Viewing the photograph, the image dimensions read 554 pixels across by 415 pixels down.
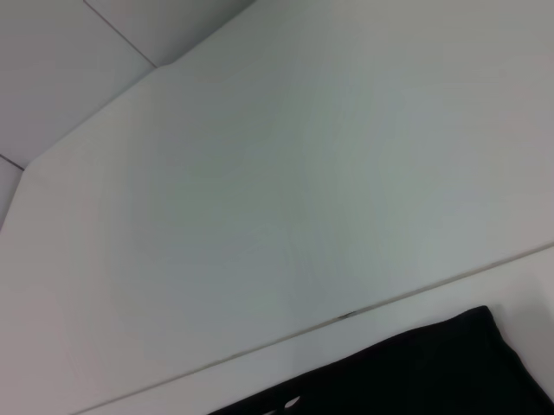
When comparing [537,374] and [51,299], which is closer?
[537,374]

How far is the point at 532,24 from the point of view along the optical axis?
43.7cm

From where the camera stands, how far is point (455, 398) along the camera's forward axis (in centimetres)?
31.5

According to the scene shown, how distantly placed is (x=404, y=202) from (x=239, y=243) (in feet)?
0.596

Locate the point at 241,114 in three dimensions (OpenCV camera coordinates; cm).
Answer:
(-5.1, -11.8, 65.9)

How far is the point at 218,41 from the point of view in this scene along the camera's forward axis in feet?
2.682

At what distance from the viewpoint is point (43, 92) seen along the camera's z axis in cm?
94.9

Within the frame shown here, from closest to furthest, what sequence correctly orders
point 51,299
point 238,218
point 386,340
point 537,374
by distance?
point 537,374, point 386,340, point 238,218, point 51,299

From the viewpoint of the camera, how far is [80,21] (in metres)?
0.827

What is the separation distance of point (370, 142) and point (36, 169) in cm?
80.0

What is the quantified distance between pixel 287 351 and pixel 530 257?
0.631 ft

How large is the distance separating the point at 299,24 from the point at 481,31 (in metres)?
0.277

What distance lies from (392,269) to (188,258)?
25.4cm

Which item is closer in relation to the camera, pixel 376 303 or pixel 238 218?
pixel 376 303

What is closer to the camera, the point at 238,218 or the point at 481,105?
the point at 481,105

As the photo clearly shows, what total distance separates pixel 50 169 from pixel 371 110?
0.720 m

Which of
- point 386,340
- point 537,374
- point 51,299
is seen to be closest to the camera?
point 537,374

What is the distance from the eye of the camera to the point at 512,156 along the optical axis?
38.4 cm

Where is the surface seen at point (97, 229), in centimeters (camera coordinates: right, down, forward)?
(-26.2, 3.0, 74.6)

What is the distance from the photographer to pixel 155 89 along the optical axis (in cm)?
87.7

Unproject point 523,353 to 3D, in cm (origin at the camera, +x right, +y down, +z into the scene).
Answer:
(14.1, 8.5, 31.1)

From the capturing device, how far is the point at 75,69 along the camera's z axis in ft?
2.980

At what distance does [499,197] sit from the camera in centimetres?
37.3
